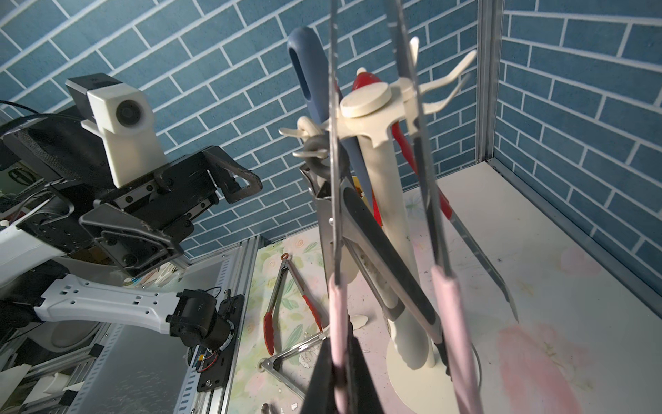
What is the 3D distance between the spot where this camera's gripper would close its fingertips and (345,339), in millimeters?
21

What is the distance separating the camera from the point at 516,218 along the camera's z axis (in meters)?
0.489

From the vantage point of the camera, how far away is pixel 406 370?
38.4 cm

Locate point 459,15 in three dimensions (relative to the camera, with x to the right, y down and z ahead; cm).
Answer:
(25.1, -37.5, 46.8)

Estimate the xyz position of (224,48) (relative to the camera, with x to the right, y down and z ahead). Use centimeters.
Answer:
(-21.9, -30.9, 46.4)

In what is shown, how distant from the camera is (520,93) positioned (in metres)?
0.477

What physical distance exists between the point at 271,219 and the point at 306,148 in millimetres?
671

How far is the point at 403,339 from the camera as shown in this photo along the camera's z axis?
20.5 cm

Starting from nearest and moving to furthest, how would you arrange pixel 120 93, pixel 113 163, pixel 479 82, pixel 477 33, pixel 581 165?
1. pixel 120 93
2. pixel 113 163
3. pixel 581 165
4. pixel 477 33
5. pixel 479 82

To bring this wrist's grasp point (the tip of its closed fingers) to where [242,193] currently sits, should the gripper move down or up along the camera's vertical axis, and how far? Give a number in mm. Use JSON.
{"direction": "up", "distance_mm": 73}

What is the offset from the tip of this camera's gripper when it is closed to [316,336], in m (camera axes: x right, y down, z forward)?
(-0.036, 0.176, 0.371)

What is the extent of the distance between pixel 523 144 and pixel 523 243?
0.706ft

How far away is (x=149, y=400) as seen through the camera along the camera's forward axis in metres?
0.527

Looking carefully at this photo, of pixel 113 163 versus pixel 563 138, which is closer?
pixel 113 163

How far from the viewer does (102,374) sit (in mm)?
633

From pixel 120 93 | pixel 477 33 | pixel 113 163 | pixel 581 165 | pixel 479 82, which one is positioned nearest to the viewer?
pixel 120 93

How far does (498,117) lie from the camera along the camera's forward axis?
0.569 meters

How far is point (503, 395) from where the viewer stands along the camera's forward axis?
328mm

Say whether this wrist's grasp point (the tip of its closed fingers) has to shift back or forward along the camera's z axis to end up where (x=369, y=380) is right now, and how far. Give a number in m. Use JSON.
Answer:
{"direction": "back", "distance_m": 0.025}

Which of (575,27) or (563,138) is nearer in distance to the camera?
(575,27)

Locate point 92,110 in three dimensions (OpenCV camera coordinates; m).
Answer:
(-0.194, -0.078, 0.187)

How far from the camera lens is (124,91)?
0.613 ft

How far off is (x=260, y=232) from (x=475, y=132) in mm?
700

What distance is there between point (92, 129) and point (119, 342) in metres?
0.780

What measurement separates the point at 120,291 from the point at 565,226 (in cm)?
85.6

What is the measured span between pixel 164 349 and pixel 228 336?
21.5 centimetres

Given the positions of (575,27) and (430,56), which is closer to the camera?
(575,27)
